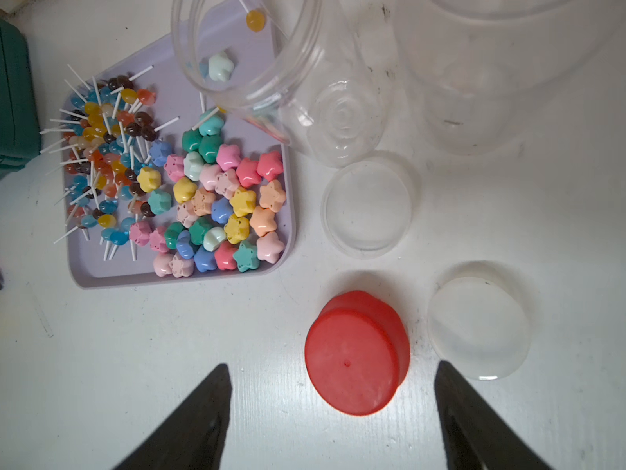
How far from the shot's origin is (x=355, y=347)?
0.548ft

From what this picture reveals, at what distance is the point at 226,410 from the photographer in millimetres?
97

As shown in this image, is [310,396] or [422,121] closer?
[422,121]

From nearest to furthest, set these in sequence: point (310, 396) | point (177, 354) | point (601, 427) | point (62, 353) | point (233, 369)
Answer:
point (601, 427) → point (310, 396) → point (233, 369) → point (177, 354) → point (62, 353)

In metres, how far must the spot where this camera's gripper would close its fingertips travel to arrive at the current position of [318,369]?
0.090

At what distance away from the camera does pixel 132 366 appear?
303 mm

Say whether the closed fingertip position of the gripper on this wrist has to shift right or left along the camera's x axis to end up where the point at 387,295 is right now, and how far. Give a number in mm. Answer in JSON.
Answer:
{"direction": "right", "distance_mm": 49}

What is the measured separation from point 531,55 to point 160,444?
9.46 inches

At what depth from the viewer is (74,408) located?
34.9 cm

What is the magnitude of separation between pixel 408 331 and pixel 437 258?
5.2 centimetres

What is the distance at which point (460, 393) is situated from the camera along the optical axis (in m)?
0.078

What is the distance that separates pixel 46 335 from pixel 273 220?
38.3cm

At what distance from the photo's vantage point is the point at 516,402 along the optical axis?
0.514ft

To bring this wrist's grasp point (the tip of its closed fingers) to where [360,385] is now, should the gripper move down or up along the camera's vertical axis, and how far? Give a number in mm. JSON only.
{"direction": "down", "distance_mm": 39}

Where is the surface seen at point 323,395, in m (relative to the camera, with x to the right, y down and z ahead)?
(0.008, 0.100, 0.178)

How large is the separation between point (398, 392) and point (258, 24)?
0.300 meters

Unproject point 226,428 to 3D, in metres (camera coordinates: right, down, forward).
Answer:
(-0.031, 0.065, 0.098)

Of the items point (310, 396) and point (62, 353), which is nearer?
point (310, 396)

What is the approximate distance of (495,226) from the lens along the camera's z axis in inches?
6.30

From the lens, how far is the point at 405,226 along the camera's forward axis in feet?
0.594

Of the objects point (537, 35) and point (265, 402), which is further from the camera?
point (265, 402)

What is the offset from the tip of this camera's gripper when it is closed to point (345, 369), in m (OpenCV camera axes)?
(0.016, 0.032, 0.074)

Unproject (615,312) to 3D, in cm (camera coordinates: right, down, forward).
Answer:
(16.7, 4.0, 13.7)

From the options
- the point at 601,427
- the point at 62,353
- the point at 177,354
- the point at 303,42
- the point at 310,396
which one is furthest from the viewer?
the point at 62,353

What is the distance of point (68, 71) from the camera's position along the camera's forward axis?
35.5 centimetres

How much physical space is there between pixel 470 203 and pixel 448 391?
0.120 m

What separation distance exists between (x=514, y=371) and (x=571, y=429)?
0.038 meters
